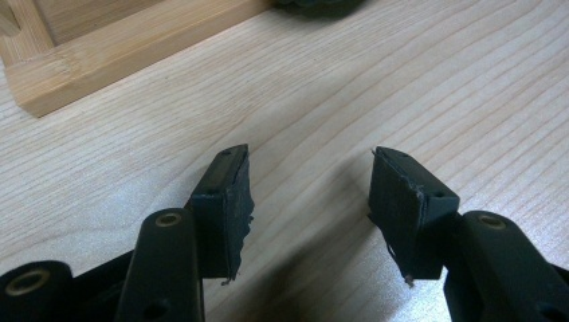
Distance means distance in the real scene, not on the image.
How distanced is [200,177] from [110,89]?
0.193ft

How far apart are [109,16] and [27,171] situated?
2.98 inches

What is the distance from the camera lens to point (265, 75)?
130 mm

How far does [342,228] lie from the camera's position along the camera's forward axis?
106 millimetres

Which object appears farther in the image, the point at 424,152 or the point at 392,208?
the point at 424,152

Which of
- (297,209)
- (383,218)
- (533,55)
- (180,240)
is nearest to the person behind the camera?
(180,240)

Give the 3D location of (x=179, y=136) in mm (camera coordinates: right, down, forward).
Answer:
(-43, -10, 118)

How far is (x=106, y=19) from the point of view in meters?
0.132

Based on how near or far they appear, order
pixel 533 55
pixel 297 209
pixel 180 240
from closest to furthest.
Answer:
pixel 180 240 → pixel 297 209 → pixel 533 55

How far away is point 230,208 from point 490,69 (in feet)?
0.444

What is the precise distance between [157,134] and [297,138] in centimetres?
5.7

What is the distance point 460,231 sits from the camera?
6.4 cm

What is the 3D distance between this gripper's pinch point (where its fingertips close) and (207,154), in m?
0.041

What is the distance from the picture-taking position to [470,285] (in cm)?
5.8

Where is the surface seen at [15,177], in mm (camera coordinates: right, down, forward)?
(-103, 6, 111)

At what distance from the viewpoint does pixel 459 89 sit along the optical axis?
0.129m

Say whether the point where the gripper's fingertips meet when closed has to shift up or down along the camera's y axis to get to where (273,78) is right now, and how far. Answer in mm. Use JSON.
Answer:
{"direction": "up", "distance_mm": 44}

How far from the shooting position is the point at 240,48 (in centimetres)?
13.5

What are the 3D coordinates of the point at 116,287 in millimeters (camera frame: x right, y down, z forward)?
(-36, 27, 62)

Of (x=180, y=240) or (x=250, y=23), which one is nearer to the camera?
(x=180, y=240)

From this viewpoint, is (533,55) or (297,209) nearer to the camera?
(297,209)

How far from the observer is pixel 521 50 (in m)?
0.137

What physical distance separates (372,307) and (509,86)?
0.374 feet

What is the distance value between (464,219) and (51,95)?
14.8 centimetres

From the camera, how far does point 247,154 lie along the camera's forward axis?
0.091 meters

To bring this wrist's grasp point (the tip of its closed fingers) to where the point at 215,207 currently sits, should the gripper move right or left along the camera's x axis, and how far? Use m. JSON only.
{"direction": "left", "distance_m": 0.026}

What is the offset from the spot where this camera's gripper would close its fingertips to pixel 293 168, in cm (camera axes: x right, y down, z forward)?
(-0.6, -0.5, 0.1)
